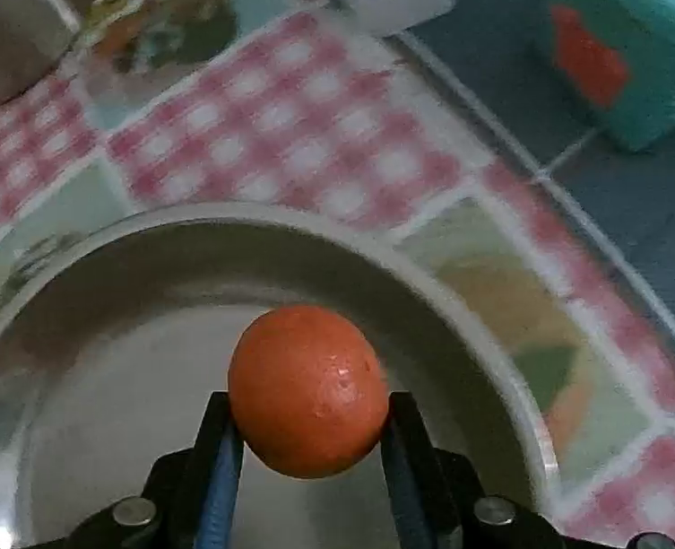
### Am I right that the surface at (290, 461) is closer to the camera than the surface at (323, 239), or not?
Yes.

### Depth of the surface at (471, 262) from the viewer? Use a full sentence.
From the viewpoint of this photo, the surface at (471, 262) is 8.0in away.

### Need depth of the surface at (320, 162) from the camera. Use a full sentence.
Relative to the camera, the surface at (320, 162) sits at a depth of 8.9in.

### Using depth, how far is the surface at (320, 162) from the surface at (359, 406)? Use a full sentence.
The actual distance between the surface at (320, 162) and the surface at (359, 406) is close to 5.6in.

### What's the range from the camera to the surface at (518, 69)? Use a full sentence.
The range from the camera to the surface at (518, 69) is 8.9in.

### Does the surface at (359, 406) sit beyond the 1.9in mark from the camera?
Yes.

